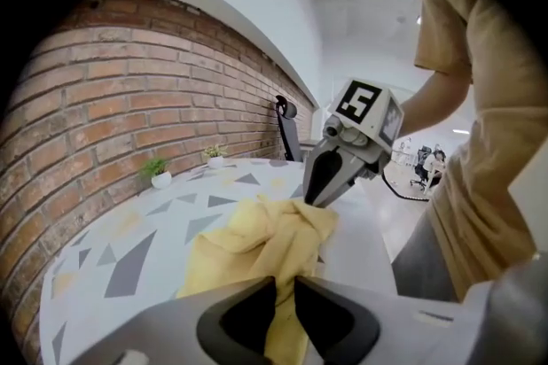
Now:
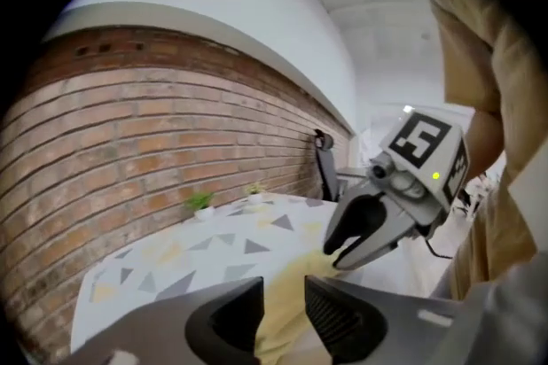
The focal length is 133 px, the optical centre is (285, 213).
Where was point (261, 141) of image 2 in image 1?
[219, 104]
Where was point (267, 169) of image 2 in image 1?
[227, 134]
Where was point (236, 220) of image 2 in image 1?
[196, 182]
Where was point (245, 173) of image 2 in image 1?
[203, 137]
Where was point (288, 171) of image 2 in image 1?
[250, 138]
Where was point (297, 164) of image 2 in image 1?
[259, 131]
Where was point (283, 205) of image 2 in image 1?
[246, 166]
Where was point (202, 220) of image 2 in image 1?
[160, 188]
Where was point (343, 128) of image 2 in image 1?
[306, 100]
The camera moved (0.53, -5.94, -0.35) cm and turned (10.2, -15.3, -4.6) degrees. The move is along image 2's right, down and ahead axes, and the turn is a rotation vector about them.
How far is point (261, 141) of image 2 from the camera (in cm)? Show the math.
In image 1: (219, 104)
Lens distortion: too large to triangulate
Depth: about 61.6 cm
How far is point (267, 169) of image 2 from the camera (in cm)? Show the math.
In image 1: (227, 134)
Lens distortion: too large to triangulate
Depth: about 70.1 cm
